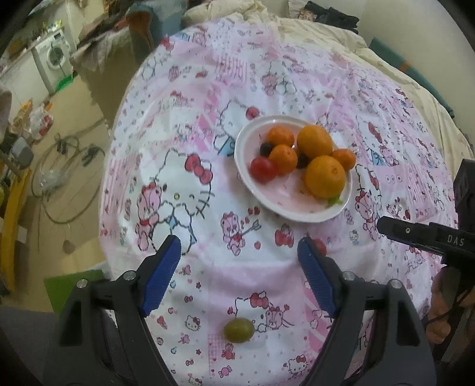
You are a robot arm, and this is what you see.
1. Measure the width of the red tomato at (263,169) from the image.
About 38 mm, judging by the image.
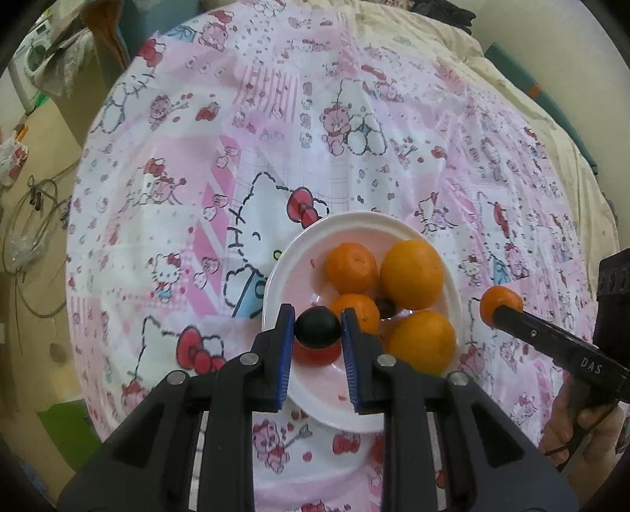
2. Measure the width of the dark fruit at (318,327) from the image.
About 22 mm, judging by the image.
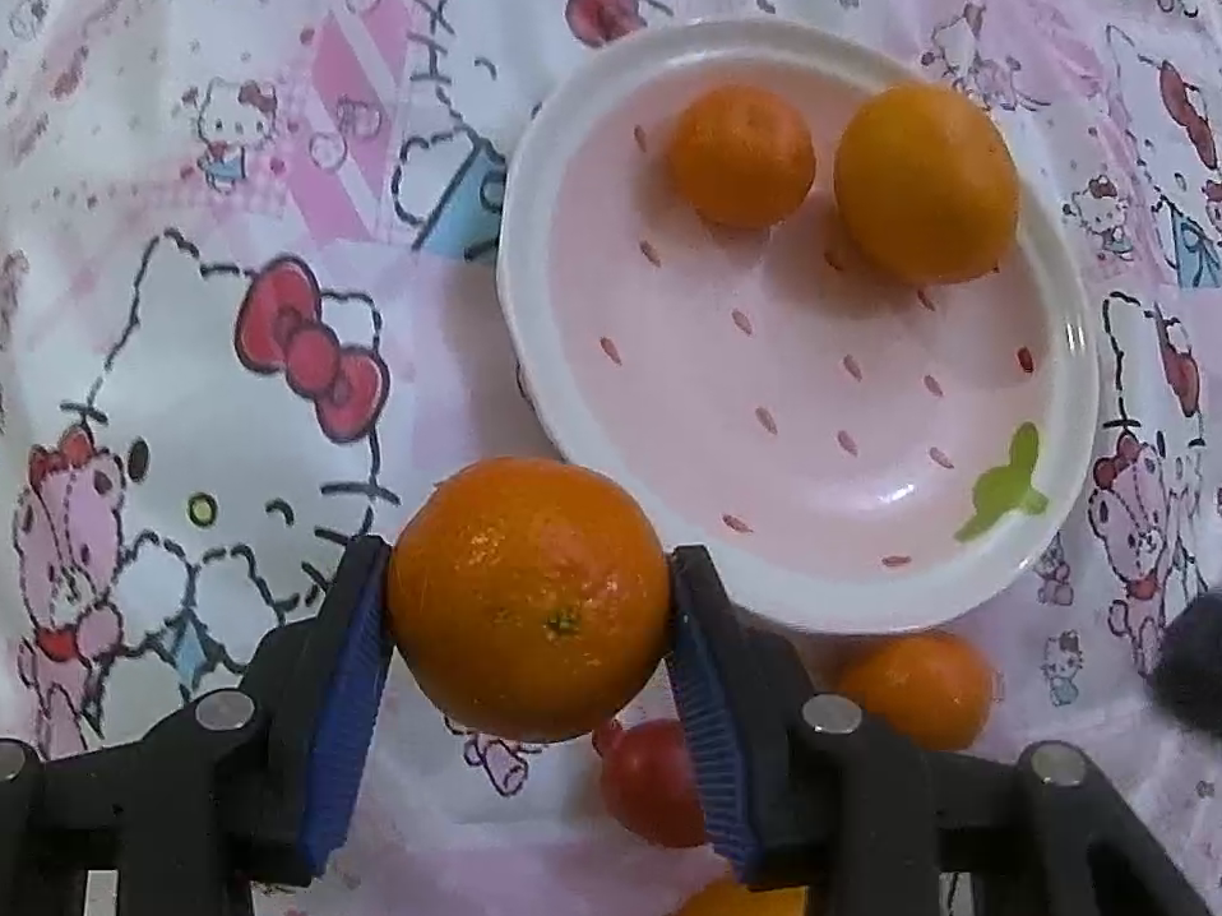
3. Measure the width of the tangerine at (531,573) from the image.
About 39 mm, judging by the image.
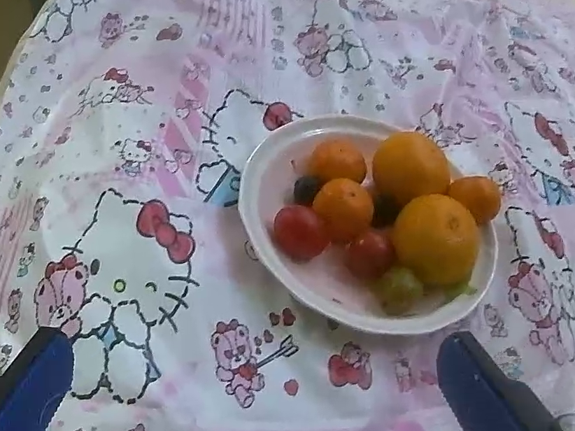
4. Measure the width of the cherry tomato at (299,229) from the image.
About 33 mm, judging by the image.
